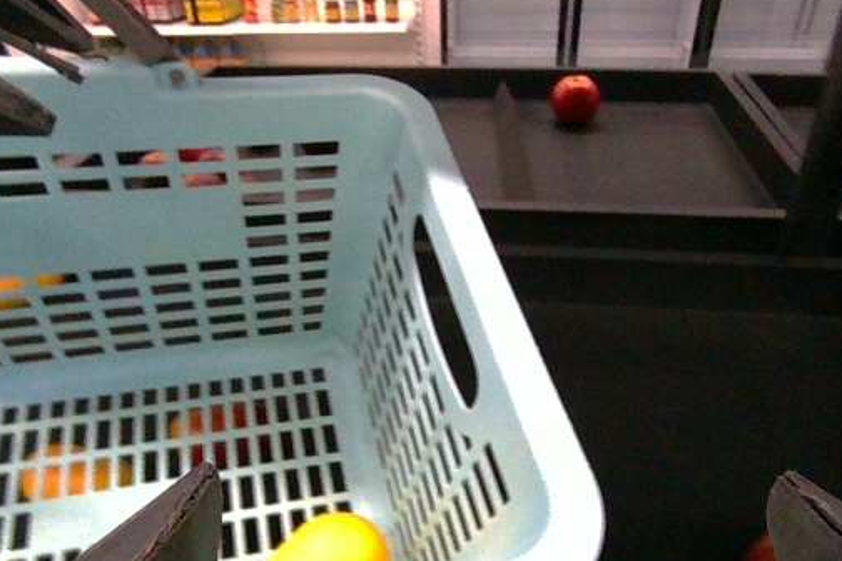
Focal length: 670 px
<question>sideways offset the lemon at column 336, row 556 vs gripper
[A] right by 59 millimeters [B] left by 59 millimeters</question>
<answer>[B] left by 59 millimeters</answer>
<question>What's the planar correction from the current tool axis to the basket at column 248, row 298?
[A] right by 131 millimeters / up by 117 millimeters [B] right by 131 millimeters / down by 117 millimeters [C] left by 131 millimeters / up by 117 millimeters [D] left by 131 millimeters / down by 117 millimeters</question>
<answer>[D] left by 131 millimeters / down by 117 millimeters</answer>
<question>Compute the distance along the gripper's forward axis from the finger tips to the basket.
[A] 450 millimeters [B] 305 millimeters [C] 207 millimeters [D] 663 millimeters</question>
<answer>[B] 305 millimeters</answer>
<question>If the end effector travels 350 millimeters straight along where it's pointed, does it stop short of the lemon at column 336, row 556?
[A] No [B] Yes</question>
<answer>[A] No</answer>
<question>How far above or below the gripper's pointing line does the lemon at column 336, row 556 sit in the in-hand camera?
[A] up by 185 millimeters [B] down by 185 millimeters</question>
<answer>[B] down by 185 millimeters</answer>
